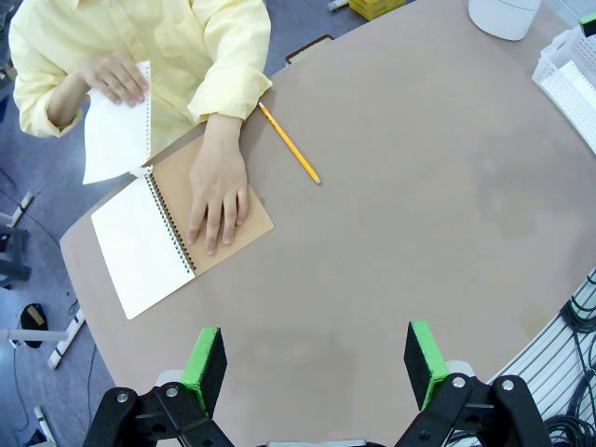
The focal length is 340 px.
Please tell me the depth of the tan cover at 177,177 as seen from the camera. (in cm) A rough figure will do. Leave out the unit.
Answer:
53
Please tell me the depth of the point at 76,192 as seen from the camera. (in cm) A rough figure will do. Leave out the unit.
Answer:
158
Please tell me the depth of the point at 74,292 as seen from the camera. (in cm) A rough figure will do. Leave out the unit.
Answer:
144
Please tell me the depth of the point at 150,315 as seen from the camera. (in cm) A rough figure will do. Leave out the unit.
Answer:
48
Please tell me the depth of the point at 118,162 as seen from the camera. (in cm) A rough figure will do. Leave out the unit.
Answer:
47
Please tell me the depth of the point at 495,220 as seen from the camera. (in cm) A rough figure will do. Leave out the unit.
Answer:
44
